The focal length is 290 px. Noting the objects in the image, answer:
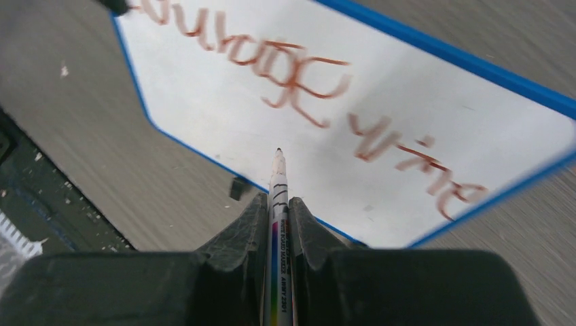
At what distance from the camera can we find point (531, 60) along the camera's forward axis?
11.19 inches

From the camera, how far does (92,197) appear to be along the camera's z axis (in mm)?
377

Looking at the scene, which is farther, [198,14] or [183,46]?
[183,46]

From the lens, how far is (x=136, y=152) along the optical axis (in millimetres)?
361

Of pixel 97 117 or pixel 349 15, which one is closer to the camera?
pixel 349 15

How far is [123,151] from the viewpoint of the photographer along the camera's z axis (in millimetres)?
364

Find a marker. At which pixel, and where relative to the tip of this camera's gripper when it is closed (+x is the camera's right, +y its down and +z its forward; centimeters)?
(278, 173), offset (0.0, -1.4, 1.2)

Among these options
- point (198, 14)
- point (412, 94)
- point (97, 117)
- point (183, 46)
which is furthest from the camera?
point (97, 117)

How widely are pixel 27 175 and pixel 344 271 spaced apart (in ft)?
1.632

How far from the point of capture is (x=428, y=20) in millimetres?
295

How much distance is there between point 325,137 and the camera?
21.1cm

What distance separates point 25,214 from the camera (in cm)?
39.2

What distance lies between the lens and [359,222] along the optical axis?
267mm

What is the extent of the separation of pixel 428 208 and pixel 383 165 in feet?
0.156

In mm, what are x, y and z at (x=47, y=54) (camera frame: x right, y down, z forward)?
(-302, -143, 370)

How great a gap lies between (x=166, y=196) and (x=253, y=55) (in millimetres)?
237

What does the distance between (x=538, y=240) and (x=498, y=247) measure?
1.50 inches

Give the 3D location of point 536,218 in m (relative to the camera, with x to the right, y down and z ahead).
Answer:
(0.257, 0.053, 0.295)
